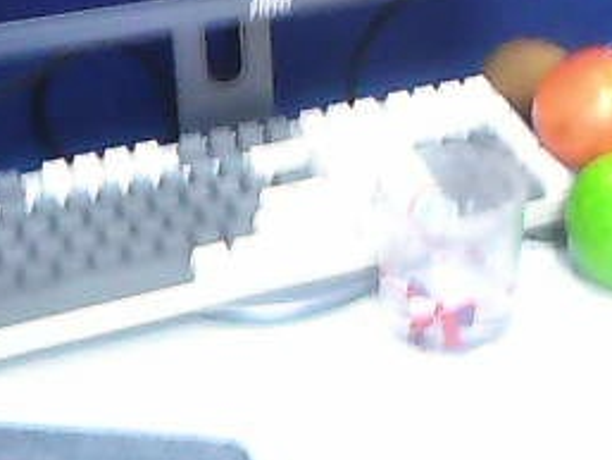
Compute the norm of the vector from the keyboard seen at (82, 234) to point (208, 70). Tell me briefly.
Around 14.2 centimetres.
Okay, point (365, 72) versus point (322, 330): which one's closer to the camera? Tell me briefly.
I'd say point (322, 330).
How far is point (282, 251) from me, looking through this camera? Tell me briefly.
Close to 61.0 centimetres.
